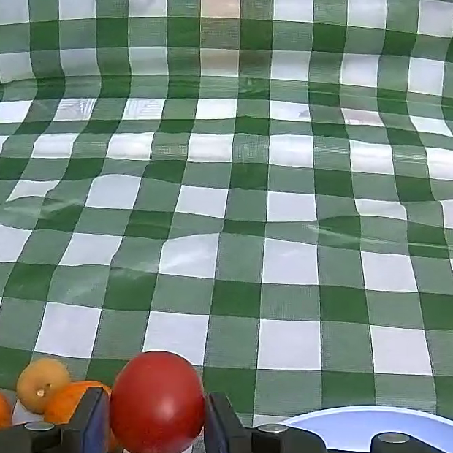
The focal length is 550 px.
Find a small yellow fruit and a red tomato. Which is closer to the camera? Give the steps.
Small yellow fruit: pixel (42, 377), depth ~ 26.0 cm
Red tomato: pixel (155, 400), depth ~ 13.9 cm
Depths: 13.9 < 26.0
Answer: red tomato
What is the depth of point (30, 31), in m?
0.441
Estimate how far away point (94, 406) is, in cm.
12.6
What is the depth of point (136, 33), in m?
0.434
